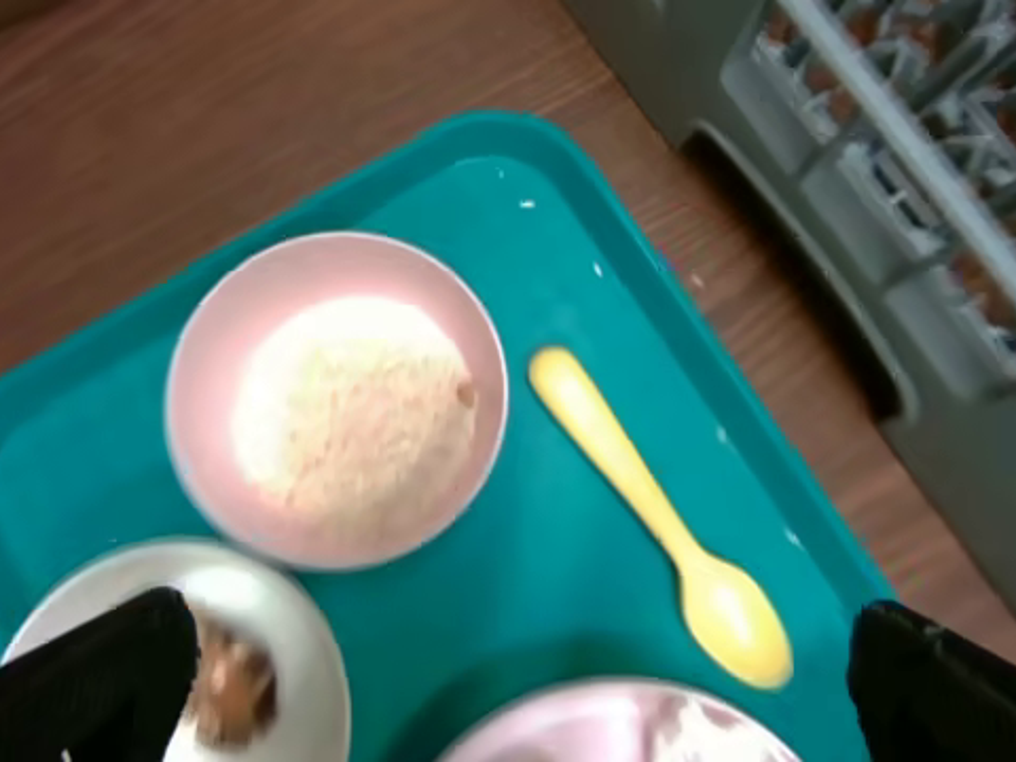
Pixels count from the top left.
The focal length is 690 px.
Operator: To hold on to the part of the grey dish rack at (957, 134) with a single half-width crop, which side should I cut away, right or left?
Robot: Left.
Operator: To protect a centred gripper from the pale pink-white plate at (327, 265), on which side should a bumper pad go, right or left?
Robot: Left.
